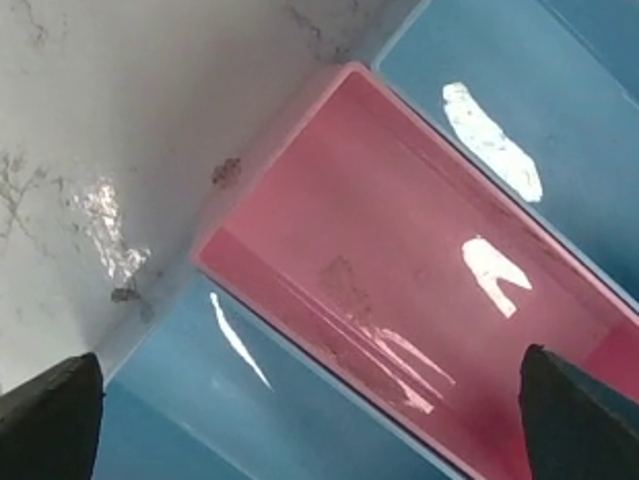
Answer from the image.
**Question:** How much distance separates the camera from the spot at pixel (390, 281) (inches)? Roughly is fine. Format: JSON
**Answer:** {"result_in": 12}

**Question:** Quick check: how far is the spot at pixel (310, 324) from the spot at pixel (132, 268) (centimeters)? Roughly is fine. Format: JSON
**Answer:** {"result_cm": 7}

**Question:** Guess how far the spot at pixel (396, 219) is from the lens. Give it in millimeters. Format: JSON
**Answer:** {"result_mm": 313}

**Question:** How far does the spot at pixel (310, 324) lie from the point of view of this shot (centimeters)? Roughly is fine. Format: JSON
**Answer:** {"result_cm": 30}

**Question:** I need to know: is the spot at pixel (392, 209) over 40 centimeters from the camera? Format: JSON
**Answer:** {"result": false}

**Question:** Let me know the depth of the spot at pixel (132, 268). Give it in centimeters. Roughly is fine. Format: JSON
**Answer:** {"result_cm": 30}

